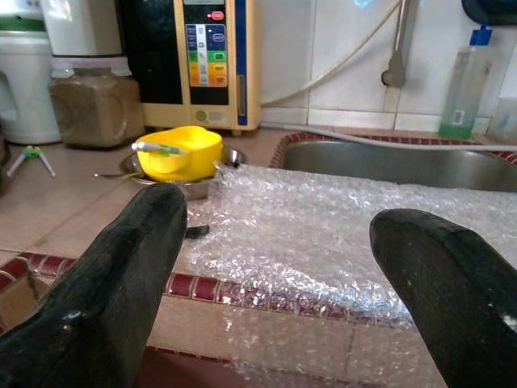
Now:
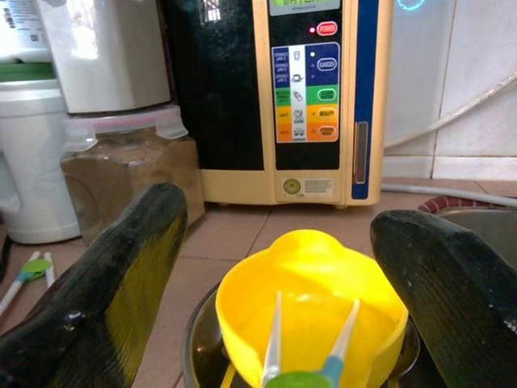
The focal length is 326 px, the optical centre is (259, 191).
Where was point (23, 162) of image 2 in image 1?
[20, 86]
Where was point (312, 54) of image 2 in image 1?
[209, 30]
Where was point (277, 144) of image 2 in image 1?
[190, 87]
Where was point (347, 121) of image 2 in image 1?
[232, 74]
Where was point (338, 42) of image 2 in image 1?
[224, 24]
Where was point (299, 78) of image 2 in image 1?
[202, 45]
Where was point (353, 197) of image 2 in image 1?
[238, 124]
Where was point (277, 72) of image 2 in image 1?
[189, 40]
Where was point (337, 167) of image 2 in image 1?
[227, 104]
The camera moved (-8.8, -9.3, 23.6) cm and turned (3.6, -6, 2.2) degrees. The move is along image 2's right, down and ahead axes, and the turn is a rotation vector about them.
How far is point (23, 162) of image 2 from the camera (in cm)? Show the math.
In image 1: (20, 86)
Lens distortion: small
Corrected for the turn = (20, 86) rotated by (-3.6, 6, -2.2) degrees = (69, 122)
Parallax in x = 69 − 23 = 46 px
Pixels from centre = 69 − 259 = -190 px
Depth = (focal length × move right − pixels from centre × move ahead) / parallax = (326 × (-8.8) − (-190) × 23.6) / 46 = (-2868.8 − (-4484)) / 46 = 1615.2 / 46 = 35.1 cm
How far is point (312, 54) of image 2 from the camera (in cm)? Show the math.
In image 1: (209, 30)
Lens distortion: small
Corrected for the turn = (209, 30) rotated by (-3.6, 6, -2.2) degrees = (239, 58)
Parallax in x = 239 − 312 = -73 px
Pixels from centre = 239 − 259 = -20 px
Depth = (focal length × move right − pixels from centre × move ahead) / parallax = (326 × (-8.8) − (-20) × 23.6) / (-73) = (-2868.8 − (-472)) / (-73) = -2396.8 / (-73) = 32.8 cm
